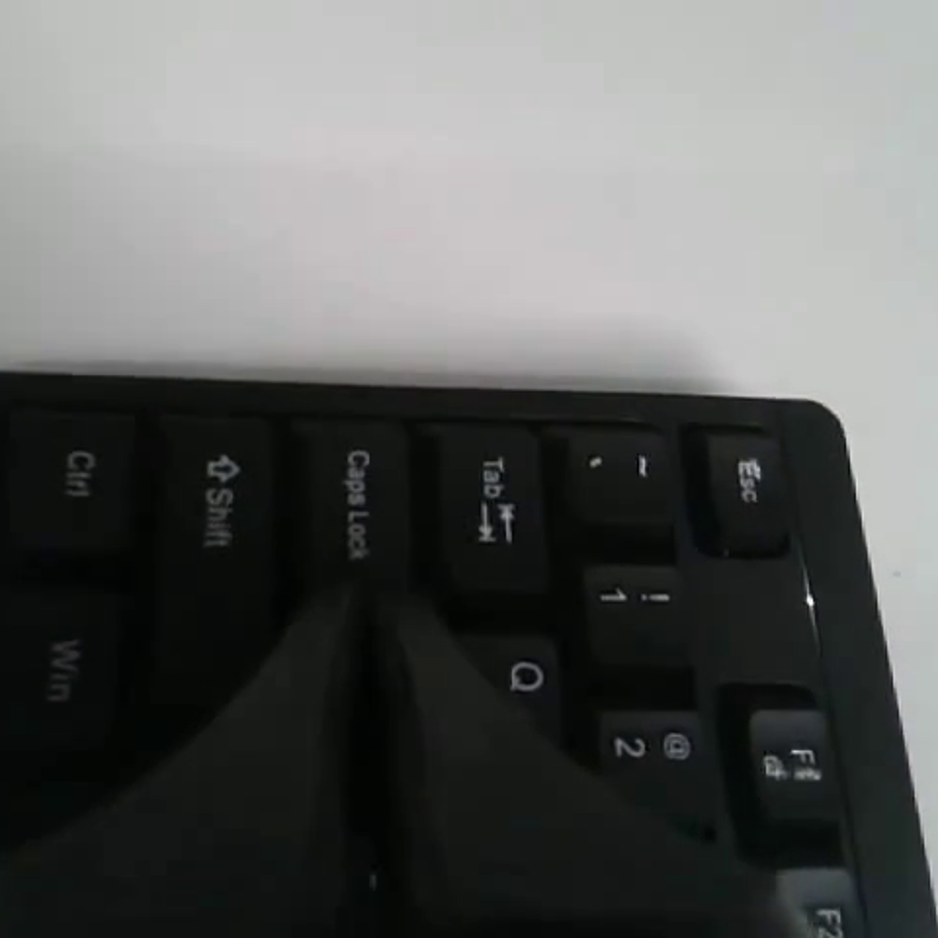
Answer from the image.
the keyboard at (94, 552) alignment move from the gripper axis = 3.5 cm to the left; 1.5 cm up.
